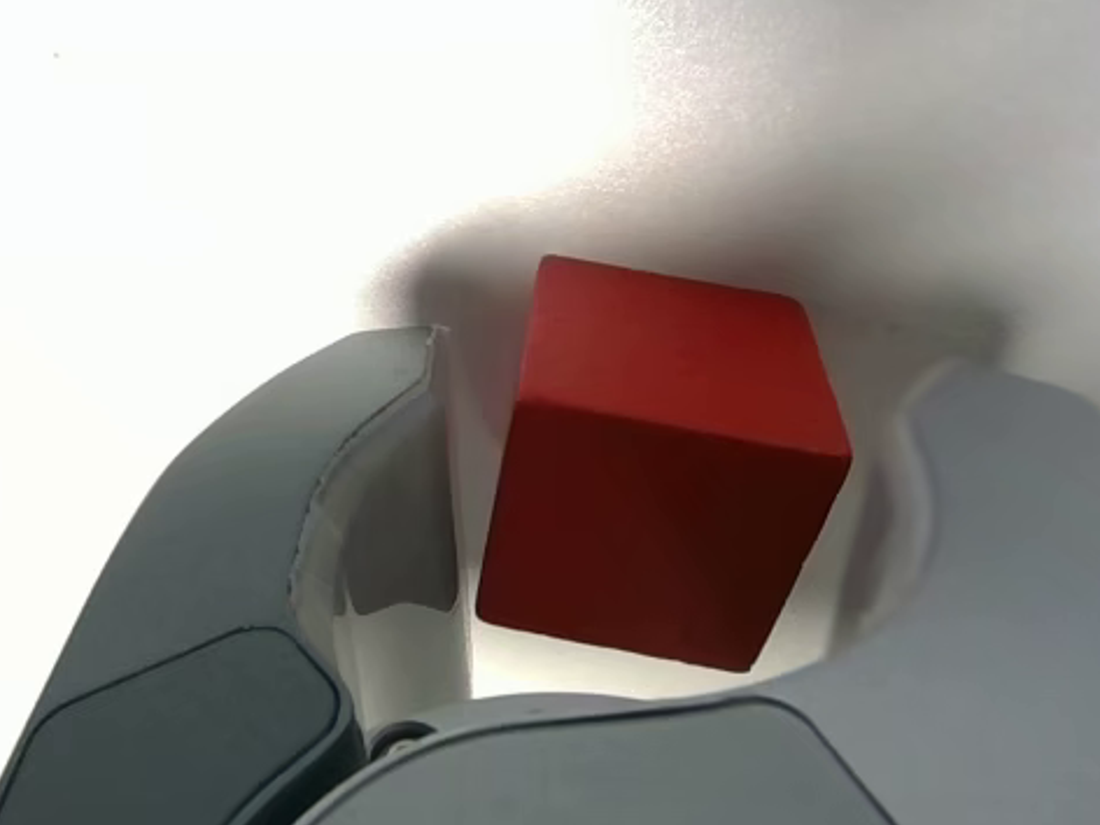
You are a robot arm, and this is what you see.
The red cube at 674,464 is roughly 3.8 cm across.
